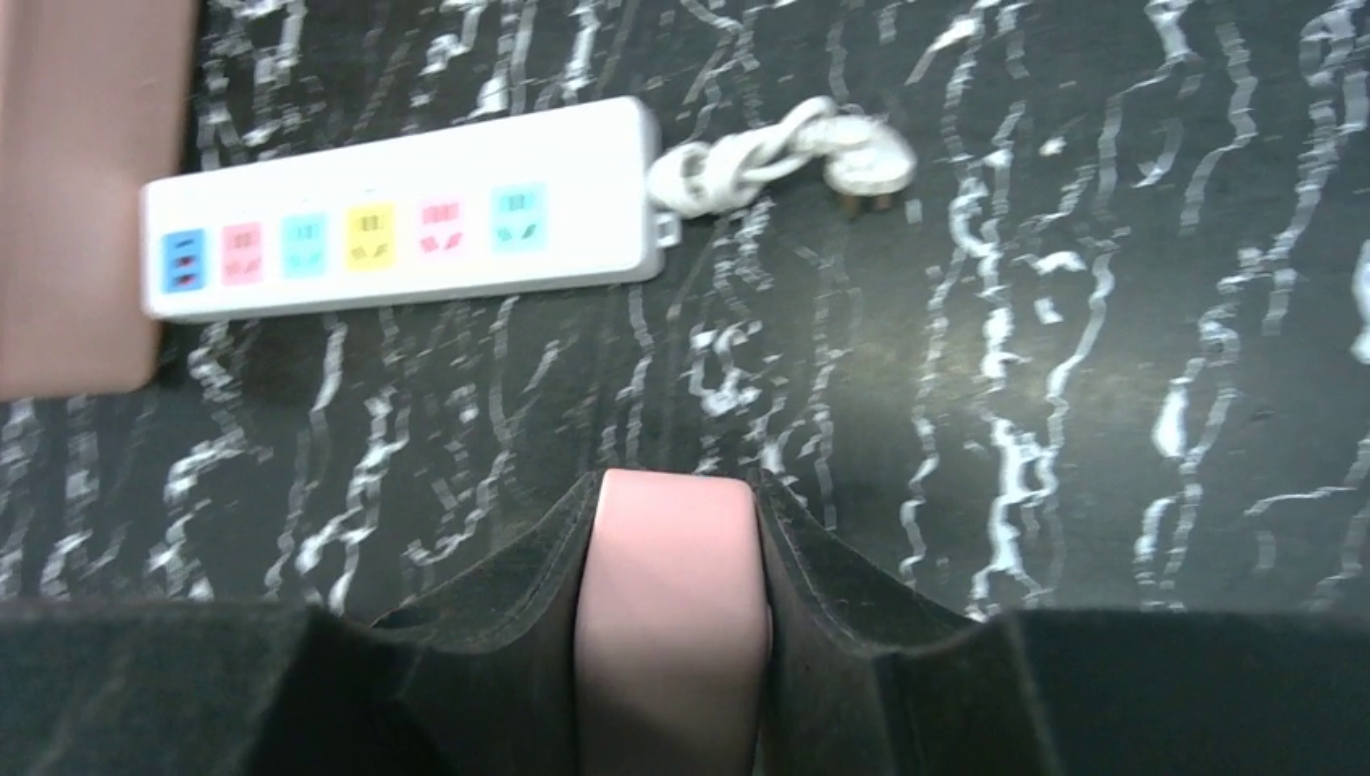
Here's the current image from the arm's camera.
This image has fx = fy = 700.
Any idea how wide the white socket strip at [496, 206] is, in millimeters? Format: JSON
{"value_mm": 82}
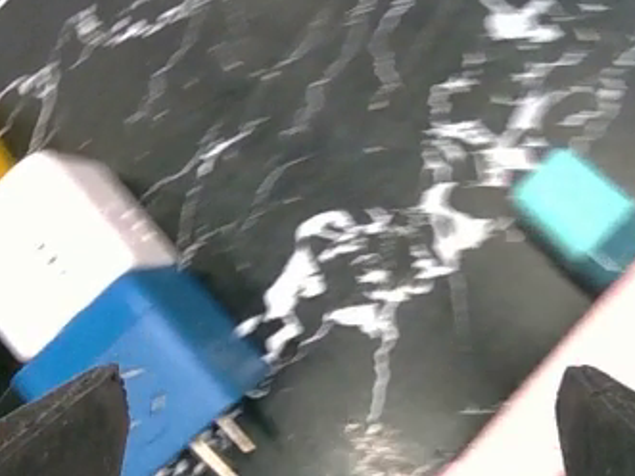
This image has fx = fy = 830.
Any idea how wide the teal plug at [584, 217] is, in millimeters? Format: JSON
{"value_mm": 43}
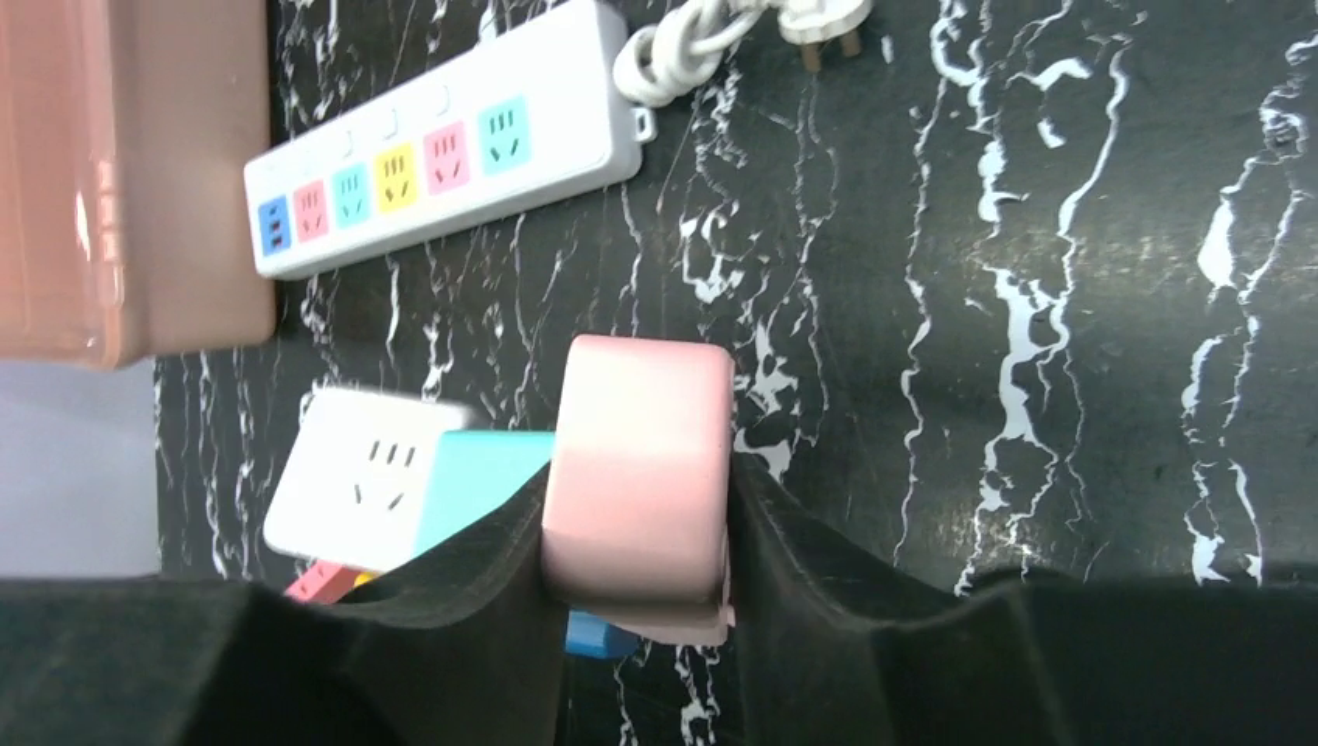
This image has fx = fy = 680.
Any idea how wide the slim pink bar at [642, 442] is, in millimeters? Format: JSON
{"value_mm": 30}
